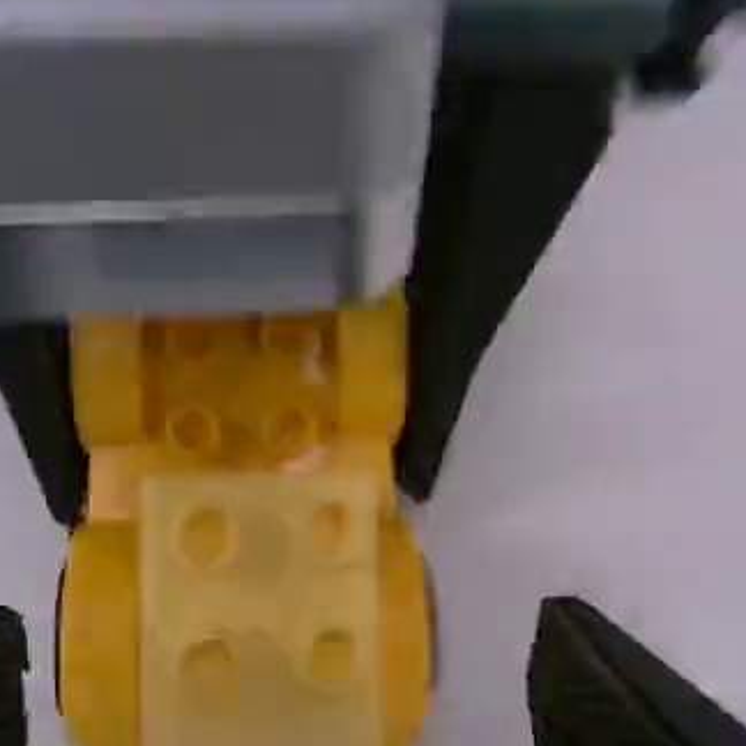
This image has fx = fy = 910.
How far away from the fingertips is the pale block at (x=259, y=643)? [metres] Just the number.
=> 0.031
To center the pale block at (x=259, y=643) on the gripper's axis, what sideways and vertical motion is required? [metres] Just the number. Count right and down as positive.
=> -0.004, 0.021
